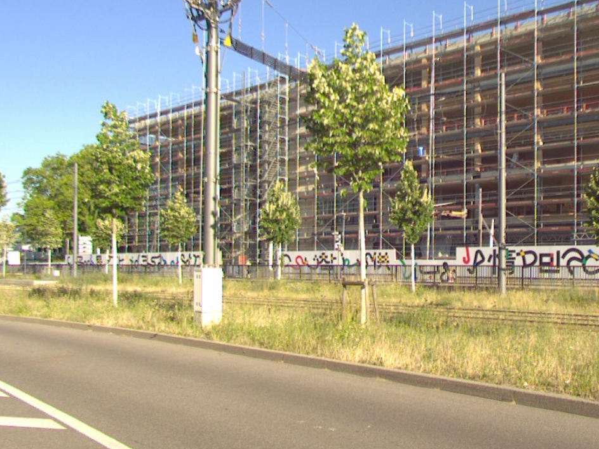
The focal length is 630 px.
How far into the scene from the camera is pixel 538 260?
1540 inches

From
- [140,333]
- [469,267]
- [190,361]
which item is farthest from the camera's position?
[469,267]

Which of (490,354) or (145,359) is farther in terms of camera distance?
(145,359)

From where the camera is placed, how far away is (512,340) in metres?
10.7

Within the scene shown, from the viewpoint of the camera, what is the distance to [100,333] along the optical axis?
14.3 m

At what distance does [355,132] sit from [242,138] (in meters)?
56.4

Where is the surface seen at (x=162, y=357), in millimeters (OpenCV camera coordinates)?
(-2119, 2048, 10322)

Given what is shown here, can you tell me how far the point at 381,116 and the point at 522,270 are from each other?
31.1m

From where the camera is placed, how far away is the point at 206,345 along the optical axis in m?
11.0

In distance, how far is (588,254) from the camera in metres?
36.7

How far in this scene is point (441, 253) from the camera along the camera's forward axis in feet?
171

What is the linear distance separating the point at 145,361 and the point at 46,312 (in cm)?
1100

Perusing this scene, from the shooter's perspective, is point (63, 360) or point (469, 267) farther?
point (469, 267)

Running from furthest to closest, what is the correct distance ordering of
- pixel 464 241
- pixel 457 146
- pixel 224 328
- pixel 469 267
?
pixel 457 146
pixel 464 241
pixel 469 267
pixel 224 328

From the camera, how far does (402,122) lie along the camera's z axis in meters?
12.6

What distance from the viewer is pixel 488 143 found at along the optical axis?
2072 inches

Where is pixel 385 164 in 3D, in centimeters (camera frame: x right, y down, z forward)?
(182, -124, 1333)

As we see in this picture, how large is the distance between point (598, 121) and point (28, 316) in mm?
39585

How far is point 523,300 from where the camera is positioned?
23.8 m

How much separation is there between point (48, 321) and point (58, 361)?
7.20 metres

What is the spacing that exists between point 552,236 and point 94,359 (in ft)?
135

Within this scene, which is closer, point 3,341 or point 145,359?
point 145,359

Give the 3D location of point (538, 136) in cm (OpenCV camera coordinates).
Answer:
(1846, -659, 4714)
